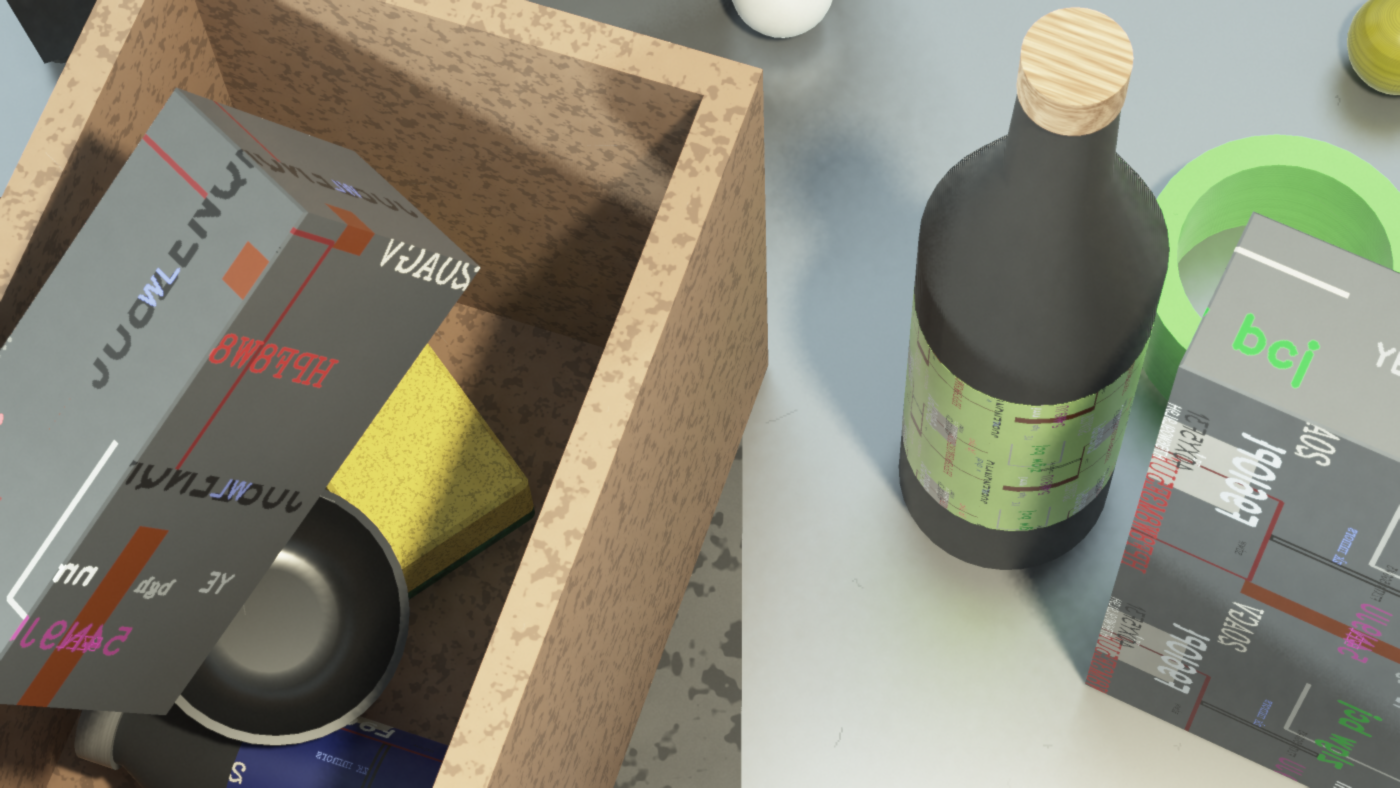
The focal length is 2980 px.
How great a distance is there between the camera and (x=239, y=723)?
0.977m

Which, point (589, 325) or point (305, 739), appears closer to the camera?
point (305, 739)

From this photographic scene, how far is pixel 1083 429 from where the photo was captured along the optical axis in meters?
0.949

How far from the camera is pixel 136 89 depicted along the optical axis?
923 millimetres

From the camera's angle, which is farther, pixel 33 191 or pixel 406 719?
pixel 406 719

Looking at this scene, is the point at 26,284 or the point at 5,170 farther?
the point at 5,170

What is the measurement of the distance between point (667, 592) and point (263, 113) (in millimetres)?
213

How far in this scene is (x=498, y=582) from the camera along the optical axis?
1.061 metres

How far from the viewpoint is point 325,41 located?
943mm

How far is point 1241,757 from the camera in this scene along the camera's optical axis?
3.384ft

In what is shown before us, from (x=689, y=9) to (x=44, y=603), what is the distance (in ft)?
1.446

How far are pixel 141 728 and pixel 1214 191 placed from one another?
16.58 inches

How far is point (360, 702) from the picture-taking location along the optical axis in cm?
98.2

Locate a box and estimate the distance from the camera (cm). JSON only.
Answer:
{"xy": [195, 395], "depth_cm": 79.4}

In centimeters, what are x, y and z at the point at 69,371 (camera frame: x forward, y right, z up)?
(80.9, -17.1, 0.6)

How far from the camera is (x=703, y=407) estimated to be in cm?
97.5

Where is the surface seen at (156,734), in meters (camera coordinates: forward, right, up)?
(0.993, -0.181, -0.113)

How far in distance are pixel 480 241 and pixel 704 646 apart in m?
0.163
